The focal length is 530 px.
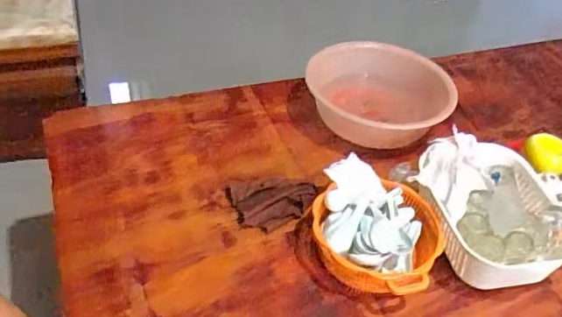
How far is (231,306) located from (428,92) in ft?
2.312

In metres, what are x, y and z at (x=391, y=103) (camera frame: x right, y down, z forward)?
(0.268, -0.133, 1.295)

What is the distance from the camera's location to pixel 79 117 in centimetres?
116.9

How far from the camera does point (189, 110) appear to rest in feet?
3.971

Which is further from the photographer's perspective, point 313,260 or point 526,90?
point 526,90

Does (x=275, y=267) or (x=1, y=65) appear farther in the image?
(x=1, y=65)

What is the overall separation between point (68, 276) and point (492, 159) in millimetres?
779

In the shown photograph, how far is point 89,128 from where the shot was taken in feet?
3.808

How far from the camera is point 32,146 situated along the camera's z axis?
5.560 feet

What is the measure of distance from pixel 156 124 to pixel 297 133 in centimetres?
31.3

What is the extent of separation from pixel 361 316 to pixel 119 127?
66.1 cm

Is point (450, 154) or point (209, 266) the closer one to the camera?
point (209, 266)

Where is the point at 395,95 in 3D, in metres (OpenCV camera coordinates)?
(0.276, -0.151, 1.292)

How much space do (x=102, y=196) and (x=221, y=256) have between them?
10.29 inches

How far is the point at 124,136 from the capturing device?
1150 mm

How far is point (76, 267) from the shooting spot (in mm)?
873

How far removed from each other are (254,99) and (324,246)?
0.478m

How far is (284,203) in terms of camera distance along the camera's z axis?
98.9 centimetres

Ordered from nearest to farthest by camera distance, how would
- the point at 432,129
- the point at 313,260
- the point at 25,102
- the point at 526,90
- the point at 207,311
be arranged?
the point at 207,311 < the point at 313,260 < the point at 432,129 < the point at 526,90 < the point at 25,102

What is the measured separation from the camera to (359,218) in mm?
918

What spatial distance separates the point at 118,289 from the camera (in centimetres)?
85.4

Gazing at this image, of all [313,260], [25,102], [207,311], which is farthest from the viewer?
[25,102]

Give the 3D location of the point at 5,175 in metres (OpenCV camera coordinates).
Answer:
(-0.866, 0.054, 1.682)
